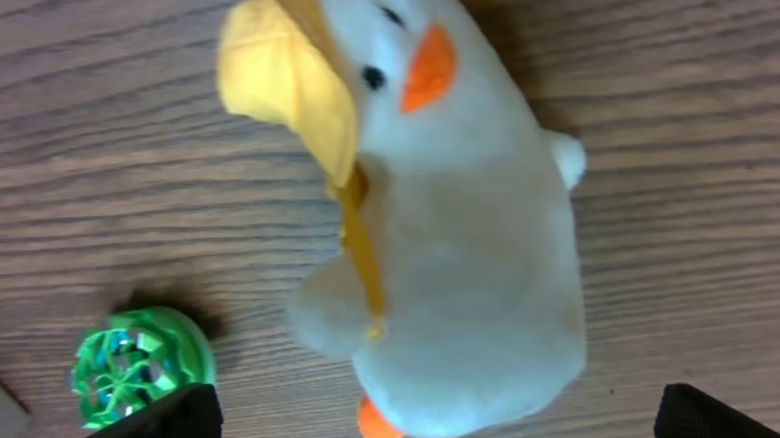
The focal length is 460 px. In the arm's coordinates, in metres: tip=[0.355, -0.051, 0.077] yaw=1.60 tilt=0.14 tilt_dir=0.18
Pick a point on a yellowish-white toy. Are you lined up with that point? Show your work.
Yellowish-white toy: pixel (360, 64)
Going straight down, the gripper lands at: (429, 359)
Gap right in the picture ≈ -0.013 m
Gap up in the picture ≈ 0.060 m
Picture right, in the arm's axes = (cos(yaw), sin(yaw)) = (cos(1.60), sin(1.60)) = (-0.029, 1.000)
Picture up, in the arm's axes = (-sin(yaw), cos(yaw)) = (-1.000, -0.029)
Move = gap right × picture right + gap up × picture up = -0.013 × (-0.029, 1.000) + 0.060 × (-1.000, -0.029) = (-0.060, -0.015) m
Target = tip + move = (0.355, -0.051) + (-0.060, -0.015) = (0.295, -0.066) m
Distance to move = √((-0.060)² + (-0.015)²) = 0.062 m
Lined up (within 0.02 m)? 0.062 ≥ 0.02, so no
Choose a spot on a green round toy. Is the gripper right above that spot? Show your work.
Green round toy: pixel (145, 357)
Going straight down, the gripper lands at: (429, 359)
Gap right in the picture ≈ -0.104 m
Gap up in the picture ≈ -0.048 m
Picture right, in the arm's axes = (cos(yaw), sin(yaw)) = (cos(1.60), sin(1.60)) = (-0.029, 1.000)
Picture up, in the arm's axes = (-sin(yaw), cos(yaw)) = (-1.000, -0.029)
Move = gap right × picture right + gap up × picture up = -0.104 × (-0.029, 1.000) + (-0.048) × (-1.000, -0.029) = (0.051, -0.103) m
Target = tip + move = (0.355, -0.051) + (0.051, -0.103) = (0.406, -0.154) m
Distance to move = √(0.051² + (-0.103)²) = 0.115 m
Lined up (within 0.02 m)? 0.115 ≥ 0.02, so no
